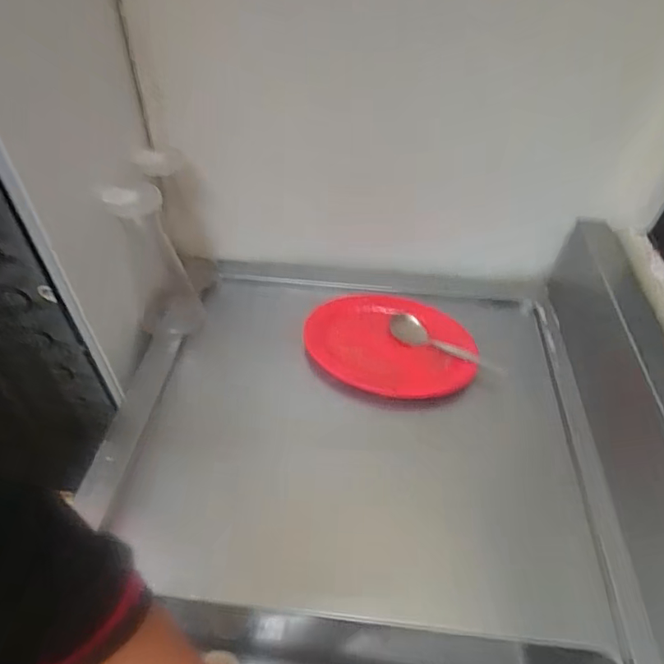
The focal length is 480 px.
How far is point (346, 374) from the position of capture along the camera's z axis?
755mm

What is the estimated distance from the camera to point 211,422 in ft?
2.530

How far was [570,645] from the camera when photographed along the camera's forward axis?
526 millimetres

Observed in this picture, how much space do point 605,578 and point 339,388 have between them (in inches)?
16.52

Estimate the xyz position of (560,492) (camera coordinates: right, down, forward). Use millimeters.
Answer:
(308, 217, 643)

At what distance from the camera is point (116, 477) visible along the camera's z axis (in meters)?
0.641

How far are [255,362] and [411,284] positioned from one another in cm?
32.3

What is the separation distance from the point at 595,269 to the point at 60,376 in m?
0.851

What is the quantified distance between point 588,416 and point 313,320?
454 millimetres

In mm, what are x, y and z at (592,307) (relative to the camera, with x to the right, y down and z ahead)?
(400, -37, 729)

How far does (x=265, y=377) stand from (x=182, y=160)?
16.24 inches

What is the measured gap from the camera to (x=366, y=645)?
72.4cm

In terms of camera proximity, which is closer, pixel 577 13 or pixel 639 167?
pixel 577 13

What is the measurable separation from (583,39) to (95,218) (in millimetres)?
693

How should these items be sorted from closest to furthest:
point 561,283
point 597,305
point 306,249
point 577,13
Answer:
point 577,13, point 597,305, point 561,283, point 306,249

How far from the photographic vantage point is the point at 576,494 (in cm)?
64.4

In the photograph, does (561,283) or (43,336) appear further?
(561,283)

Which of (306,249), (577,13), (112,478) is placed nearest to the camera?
(577,13)

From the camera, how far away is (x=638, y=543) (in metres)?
0.553

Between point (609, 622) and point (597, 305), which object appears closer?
point (609, 622)

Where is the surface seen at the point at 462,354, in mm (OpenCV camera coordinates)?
(210, 36, 765)

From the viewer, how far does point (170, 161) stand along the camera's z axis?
85.2 cm

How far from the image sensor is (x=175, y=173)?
881 millimetres
